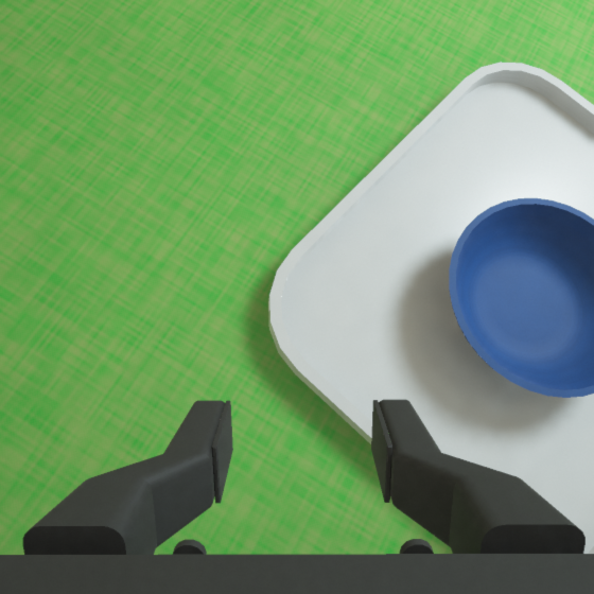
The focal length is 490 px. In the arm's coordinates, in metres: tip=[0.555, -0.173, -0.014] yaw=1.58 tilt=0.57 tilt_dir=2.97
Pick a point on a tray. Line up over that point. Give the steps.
Tray: at (394, 292)
Going straight down, the gripper lands at: (280, 432)
Offset right in the image ≈ 0.052 m
Offset up in the image ≈ 0.062 m
Image right, in the arm's axes = (cos(yaw), sin(yaw)) = (cos(1.58), sin(1.58)) = (-0.009, 1.000)
Image up, in the arm's axes = (-sin(yaw), cos(yaw)) = (-1.000, -0.009)
Move = offset right × image right + offset up × image up = 0.052 × (-0.009, 1.000) + 0.062 × (-1.000, -0.009) = (-0.062, 0.051) m
New position = tip + move = (0.555, -0.173) + (-0.062, 0.051) = (0.493, -0.122) m
Distance to move = √((-0.062)² + 0.051²) = 0.080 m
Lined up to begin with (within 0.02 m)? 0.080 ≥ 0.02, so no
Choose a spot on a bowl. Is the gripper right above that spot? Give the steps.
Bowl: at (529, 294)
Going straight down, the gripper lands at: (280, 432)
Offset right in the image ≈ 0.115 m
Offset up in the image ≈ 0.061 m
Image right, in the arm's axes = (cos(yaw), sin(yaw)) = (cos(1.58), sin(1.58)) = (-0.009, 1.000)
Image up, in the arm's axes = (-sin(yaw), cos(yaw)) = (-1.000, -0.009)
Move = offset right × image right + offset up × image up = 0.115 × (-0.009, 1.000) + 0.061 × (-1.000, -0.009) = (-0.062, 0.114) m
New position = tip + move = (0.555, -0.173) + (-0.062, 0.114) = (0.493, -0.059) m
Distance to move = √((-0.062)² + 0.114²) = 0.130 m
Lined up (within 0.02 m)? 0.130 ≥ 0.02, so no
